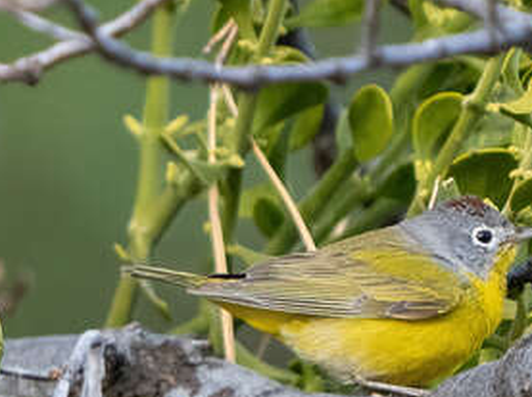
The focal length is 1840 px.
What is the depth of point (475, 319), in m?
0.534
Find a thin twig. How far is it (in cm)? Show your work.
Location: (214, 192)
Endpoints: (229, 20), (229, 361)
Apparent size = 361 − 20 = 341 px
True size ≈ 9.8 cm
Depth = focal length × true size ÷ apparent size = 1840 × 9.8 ÷ 341 = 52.9 cm
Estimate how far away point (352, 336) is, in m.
0.544
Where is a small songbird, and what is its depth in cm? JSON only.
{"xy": [381, 296], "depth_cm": 56.6}
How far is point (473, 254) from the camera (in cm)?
56.9
